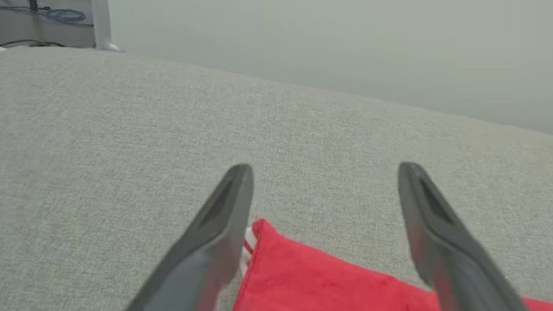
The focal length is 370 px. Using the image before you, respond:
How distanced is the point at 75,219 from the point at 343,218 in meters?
0.184

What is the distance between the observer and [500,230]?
11.68 inches

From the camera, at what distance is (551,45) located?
61.7cm

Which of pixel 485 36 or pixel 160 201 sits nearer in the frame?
pixel 160 201

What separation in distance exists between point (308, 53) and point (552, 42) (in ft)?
1.452

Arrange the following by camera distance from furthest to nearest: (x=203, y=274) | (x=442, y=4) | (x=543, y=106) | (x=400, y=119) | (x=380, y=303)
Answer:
(x=543, y=106)
(x=442, y=4)
(x=400, y=119)
(x=380, y=303)
(x=203, y=274)

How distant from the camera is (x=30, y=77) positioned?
383 millimetres

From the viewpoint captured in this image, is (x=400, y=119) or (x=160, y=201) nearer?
(x=160, y=201)

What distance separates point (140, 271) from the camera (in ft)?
0.749

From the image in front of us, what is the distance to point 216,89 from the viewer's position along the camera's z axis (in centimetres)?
41.3

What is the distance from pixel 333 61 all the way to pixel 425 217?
2.099 ft

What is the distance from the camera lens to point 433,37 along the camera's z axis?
63.6 centimetres

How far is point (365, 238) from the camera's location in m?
0.269

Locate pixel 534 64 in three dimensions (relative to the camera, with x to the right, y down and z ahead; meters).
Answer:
(0.482, -0.172, 0.642)

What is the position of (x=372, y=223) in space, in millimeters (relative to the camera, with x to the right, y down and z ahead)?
(75, 52, 282)

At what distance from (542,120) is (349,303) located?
73.1 cm

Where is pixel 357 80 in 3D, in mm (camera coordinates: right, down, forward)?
(158, -146, 705)

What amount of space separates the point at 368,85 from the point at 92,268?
1.964 ft

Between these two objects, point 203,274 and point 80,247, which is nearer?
point 203,274

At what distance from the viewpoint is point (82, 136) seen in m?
0.315

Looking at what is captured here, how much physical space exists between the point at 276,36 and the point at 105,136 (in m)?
0.428

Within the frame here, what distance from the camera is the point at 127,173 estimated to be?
0.287m

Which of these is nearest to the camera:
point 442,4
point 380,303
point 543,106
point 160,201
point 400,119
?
point 380,303
